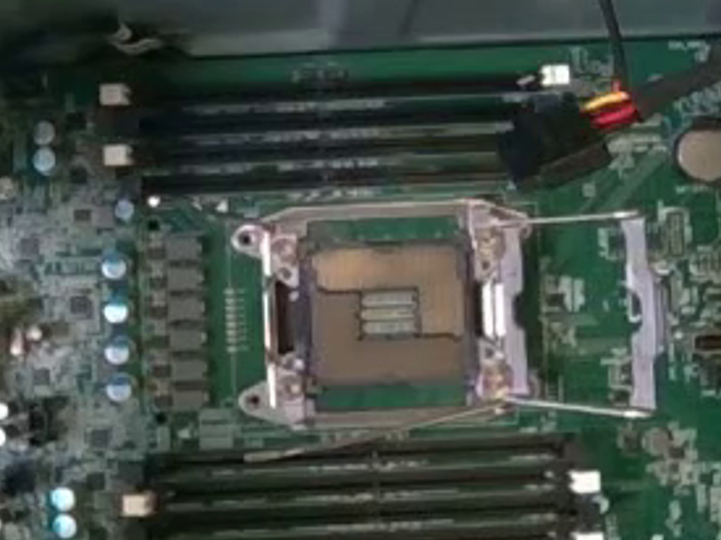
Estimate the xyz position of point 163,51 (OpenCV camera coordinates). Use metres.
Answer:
(-0.068, -0.076, 0.351)

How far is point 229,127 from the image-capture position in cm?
35.5

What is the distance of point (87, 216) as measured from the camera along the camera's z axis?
356 mm

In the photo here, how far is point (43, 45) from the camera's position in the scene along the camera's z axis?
1.073 feet

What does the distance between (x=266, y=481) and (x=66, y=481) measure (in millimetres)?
69

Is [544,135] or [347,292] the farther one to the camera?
[347,292]

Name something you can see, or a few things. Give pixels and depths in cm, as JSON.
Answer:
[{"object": "bare CPU socket", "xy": [381, 318], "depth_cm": 36.0}]

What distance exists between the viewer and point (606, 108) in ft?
0.753

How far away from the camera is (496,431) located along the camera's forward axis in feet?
1.188

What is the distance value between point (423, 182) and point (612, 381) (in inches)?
3.76

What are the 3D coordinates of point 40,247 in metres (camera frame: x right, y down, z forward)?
(-0.112, -0.008, 0.356)

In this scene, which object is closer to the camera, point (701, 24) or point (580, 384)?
point (701, 24)

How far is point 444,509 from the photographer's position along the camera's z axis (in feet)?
1.184

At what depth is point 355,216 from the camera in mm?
360

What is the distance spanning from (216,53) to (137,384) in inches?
4.64

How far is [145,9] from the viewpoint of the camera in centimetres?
29.5

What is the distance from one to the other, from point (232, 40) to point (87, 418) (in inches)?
5.49
